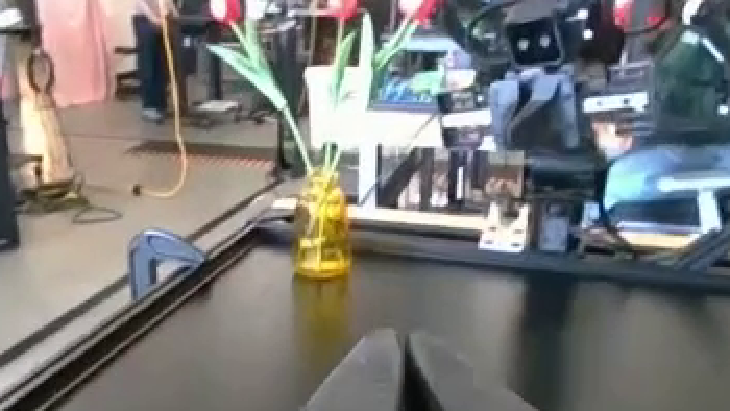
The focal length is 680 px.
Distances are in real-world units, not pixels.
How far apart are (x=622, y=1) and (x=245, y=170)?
4.172 metres

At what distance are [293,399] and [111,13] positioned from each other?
226.24 inches

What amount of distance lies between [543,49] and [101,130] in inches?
220.73

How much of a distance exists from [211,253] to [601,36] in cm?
45.6

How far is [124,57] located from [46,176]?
1.835 meters

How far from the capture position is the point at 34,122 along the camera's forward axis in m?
4.400

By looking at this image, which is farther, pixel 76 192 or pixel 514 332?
pixel 76 192

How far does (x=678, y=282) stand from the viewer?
2.398 ft

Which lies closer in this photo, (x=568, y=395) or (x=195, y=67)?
(x=568, y=395)

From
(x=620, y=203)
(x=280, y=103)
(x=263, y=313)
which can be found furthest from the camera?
(x=620, y=203)

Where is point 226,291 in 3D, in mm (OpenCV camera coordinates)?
(-146, 90, 699)

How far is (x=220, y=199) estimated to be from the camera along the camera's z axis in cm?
400.2

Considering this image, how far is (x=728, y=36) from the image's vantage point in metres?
1.696

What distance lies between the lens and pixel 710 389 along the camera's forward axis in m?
0.531

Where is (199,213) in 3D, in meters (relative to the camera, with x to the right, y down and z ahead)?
(-0.923, 0.049, 3.729)

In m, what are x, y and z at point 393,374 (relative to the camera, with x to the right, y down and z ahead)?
(0.003, 0.021, 0.084)

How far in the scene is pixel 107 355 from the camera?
560 millimetres

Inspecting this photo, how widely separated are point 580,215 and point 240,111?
5.688m

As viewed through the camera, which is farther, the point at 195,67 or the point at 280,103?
the point at 195,67

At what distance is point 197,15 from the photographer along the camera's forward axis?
217.36 inches

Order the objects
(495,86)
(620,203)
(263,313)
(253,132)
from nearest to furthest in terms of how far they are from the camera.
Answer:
1. (495,86)
2. (263,313)
3. (620,203)
4. (253,132)

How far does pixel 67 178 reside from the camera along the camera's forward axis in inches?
165.72

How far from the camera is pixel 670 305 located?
676mm
